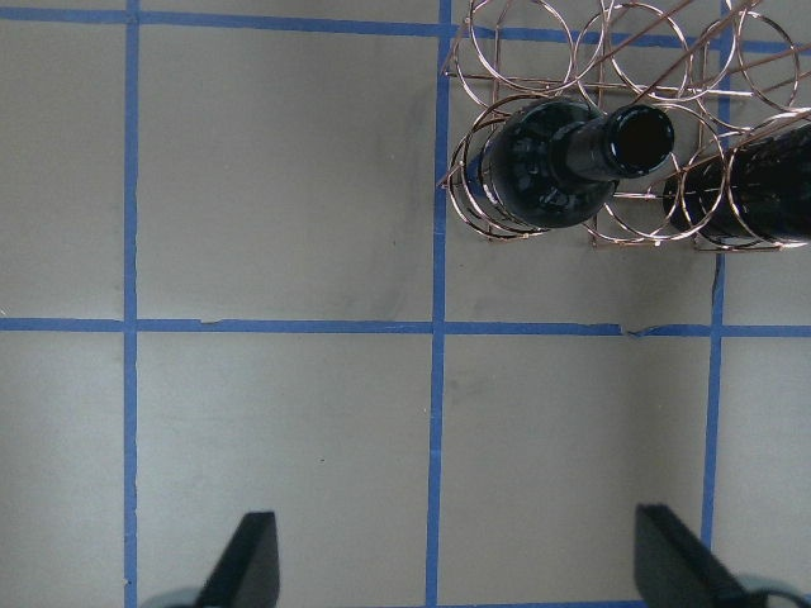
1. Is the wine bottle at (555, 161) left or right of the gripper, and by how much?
right 5.9 centimeters
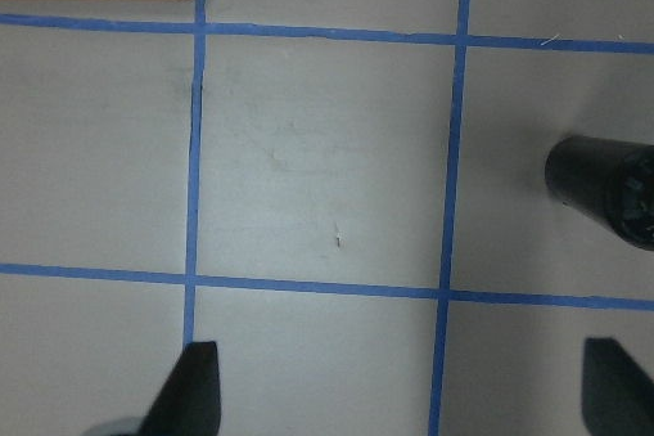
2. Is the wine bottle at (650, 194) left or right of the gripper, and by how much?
right 18.1 centimeters
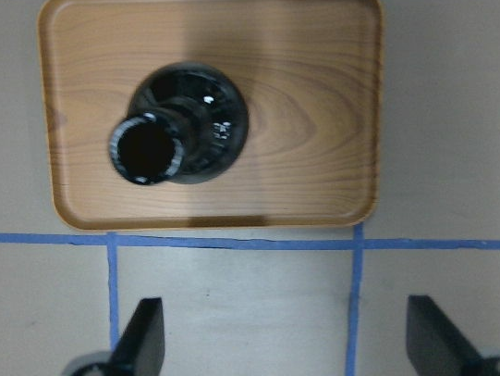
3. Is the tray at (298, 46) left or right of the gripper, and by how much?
right 3.3 centimeters
